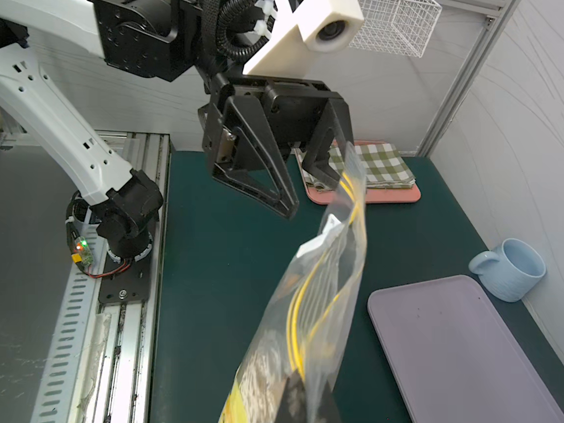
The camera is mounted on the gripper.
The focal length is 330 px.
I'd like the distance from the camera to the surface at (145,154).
That's 0.774 meters.
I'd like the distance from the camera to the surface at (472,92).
That's 0.849 meters.
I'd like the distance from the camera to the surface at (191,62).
That's 0.303 meters.
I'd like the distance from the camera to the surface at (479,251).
That's 0.778 meters.
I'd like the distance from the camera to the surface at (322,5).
That's 0.208 meters.
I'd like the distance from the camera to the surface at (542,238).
That's 0.663 meters.
